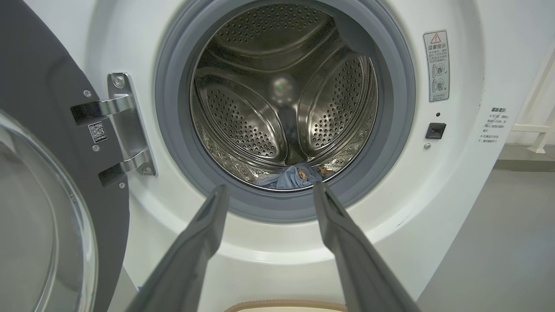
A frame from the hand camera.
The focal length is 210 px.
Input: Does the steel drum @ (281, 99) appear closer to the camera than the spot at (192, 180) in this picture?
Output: No
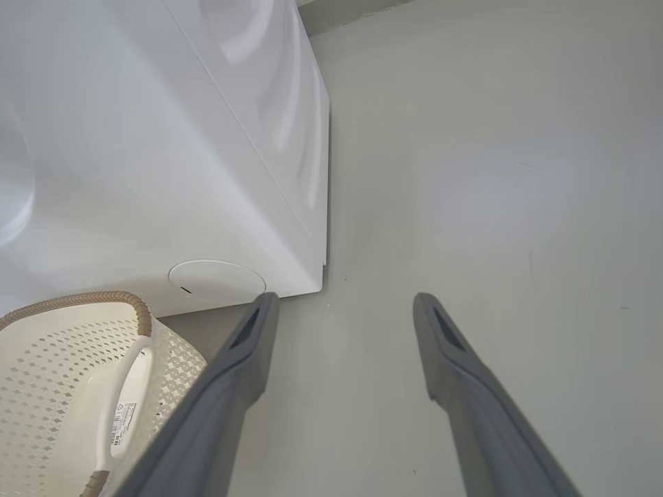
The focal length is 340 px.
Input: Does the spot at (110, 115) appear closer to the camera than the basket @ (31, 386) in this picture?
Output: Yes
